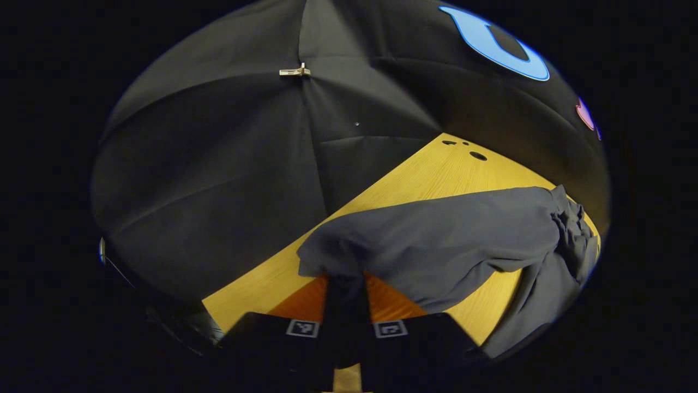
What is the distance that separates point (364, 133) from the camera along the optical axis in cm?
54.7

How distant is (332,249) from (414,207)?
4.48 inches

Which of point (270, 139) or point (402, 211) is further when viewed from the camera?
point (270, 139)

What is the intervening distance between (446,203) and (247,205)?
52.0 centimetres

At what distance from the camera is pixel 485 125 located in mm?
360

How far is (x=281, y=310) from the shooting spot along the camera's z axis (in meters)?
0.079

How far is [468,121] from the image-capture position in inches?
15.56

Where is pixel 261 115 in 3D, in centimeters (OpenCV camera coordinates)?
(-24.1, -26.9, 39.1)

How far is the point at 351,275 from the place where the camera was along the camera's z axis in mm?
131

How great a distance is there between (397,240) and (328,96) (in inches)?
20.55

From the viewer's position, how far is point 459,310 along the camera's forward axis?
0.107 m

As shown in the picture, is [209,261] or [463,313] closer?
[463,313]

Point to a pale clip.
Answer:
[294, 71]

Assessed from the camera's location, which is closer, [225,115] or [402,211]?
[402,211]

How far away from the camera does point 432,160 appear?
35.9cm

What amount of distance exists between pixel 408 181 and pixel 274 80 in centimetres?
47.8

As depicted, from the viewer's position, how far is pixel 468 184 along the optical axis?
28.0cm

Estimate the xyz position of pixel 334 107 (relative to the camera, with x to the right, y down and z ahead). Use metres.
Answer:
(-0.045, -0.340, 0.483)
